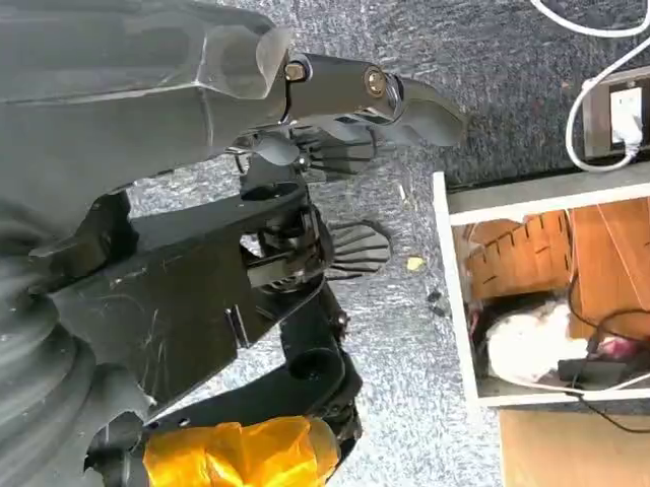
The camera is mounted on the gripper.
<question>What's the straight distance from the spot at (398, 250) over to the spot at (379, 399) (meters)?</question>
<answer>0.419 m</answer>
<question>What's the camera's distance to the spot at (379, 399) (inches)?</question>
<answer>42.1 in</answer>
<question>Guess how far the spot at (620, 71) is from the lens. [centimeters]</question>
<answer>65.6 cm</answer>
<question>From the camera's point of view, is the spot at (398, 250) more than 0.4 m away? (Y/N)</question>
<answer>Y</answer>
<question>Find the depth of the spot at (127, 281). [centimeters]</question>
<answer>26.4 cm</answer>
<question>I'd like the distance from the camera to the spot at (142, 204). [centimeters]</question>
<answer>98.1 cm</answer>
